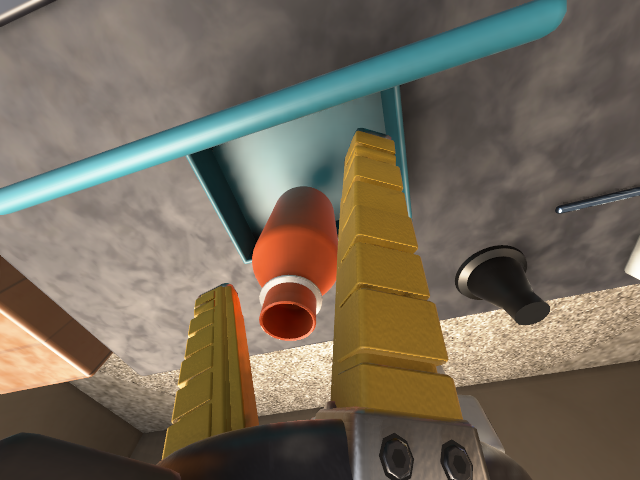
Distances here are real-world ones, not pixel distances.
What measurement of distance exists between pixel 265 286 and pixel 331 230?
0.190 ft

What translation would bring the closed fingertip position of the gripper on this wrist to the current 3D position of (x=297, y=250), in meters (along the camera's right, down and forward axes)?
(-0.015, -0.011, -0.020)

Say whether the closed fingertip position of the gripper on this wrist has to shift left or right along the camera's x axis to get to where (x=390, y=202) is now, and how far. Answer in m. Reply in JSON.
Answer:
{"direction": "right", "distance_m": 0.018}

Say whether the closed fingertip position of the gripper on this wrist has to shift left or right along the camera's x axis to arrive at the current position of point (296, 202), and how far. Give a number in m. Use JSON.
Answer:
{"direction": "left", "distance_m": 0.020}

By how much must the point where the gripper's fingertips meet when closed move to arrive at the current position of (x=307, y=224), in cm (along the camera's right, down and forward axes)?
(-1.0, -2.6, -0.8)

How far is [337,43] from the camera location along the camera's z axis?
0.193m

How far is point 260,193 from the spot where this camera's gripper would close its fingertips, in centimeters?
14.5

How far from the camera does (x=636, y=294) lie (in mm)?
1388

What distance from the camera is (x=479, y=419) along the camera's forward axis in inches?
14.21

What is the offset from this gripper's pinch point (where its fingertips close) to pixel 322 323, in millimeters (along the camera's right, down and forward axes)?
(1, 116, 220)

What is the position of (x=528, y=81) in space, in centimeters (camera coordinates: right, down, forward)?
(19.0, -14.4, 20.6)

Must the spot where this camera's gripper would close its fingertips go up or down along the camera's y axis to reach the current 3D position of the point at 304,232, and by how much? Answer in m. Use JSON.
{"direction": "up", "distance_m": 0.021}

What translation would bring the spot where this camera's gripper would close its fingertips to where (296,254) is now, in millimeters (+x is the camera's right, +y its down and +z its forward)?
(-15, -9, -22)

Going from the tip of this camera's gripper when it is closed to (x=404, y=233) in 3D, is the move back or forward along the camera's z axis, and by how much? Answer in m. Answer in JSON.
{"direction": "back", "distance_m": 0.081}

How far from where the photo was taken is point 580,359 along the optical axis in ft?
5.591

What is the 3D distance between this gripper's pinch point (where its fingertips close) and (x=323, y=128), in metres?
0.146

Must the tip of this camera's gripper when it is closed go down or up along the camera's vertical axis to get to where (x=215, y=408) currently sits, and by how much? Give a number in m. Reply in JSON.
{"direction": "down", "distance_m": 0.040}

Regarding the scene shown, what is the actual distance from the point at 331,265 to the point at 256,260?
0.043 meters

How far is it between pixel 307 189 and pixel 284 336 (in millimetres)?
120

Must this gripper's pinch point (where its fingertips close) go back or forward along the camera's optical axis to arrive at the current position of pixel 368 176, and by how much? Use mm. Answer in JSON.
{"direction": "back", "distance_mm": 67}
